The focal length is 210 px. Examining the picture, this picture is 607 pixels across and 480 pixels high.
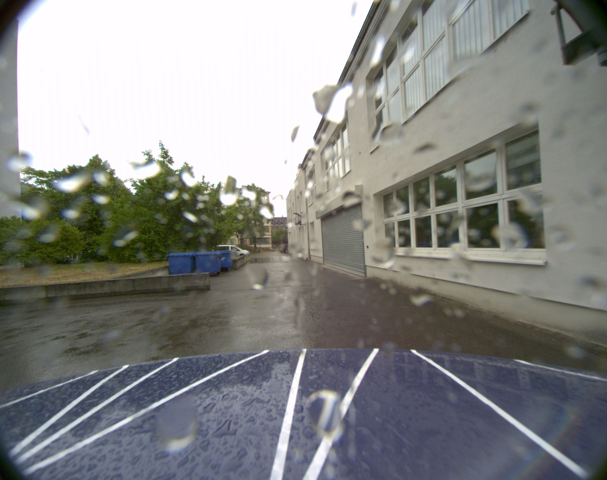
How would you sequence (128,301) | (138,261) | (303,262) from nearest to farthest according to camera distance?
(128,301), (138,261), (303,262)

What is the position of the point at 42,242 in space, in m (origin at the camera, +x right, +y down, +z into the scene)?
(-15.76, -0.01, 12.78)

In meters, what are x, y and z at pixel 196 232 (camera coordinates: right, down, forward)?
(-8.02, -0.70, 15.82)

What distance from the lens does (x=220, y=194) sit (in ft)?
62.0

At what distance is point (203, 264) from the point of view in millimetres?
11175

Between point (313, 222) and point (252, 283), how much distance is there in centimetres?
974

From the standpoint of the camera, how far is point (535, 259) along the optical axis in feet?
10.9

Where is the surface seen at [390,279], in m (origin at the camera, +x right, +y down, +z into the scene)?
(2.78, 1.22, 6.94)

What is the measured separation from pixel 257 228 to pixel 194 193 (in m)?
28.0

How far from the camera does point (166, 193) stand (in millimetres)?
14432

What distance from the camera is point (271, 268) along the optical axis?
1503 centimetres

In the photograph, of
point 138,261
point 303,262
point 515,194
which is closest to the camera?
point 515,194

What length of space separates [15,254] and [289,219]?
85.1 ft

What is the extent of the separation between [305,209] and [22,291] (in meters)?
16.2

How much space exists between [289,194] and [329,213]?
20579 millimetres

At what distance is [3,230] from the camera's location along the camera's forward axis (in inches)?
488

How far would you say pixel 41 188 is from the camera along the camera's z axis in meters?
29.8

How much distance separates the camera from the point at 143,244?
13.8 m

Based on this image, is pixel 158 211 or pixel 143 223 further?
pixel 158 211

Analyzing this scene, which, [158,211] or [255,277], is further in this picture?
[158,211]

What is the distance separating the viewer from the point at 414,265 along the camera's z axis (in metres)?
5.71

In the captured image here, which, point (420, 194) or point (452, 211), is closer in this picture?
point (452, 211)

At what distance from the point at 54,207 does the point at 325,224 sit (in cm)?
2906
